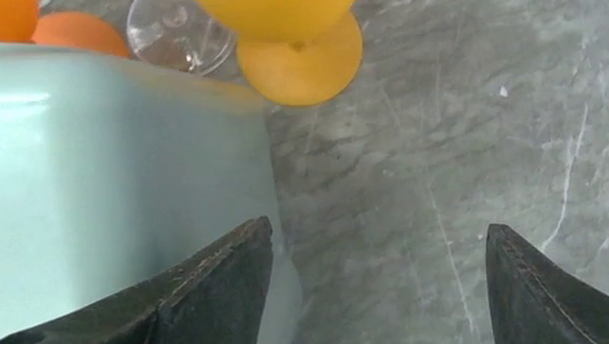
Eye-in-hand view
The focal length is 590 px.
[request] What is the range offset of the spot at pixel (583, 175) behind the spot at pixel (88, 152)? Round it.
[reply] 8 inches
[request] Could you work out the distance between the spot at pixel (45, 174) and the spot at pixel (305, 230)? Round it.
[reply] 9 inches
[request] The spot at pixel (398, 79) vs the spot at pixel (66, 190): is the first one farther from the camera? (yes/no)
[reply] yes
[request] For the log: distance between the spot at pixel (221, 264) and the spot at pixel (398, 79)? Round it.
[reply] 10 inches
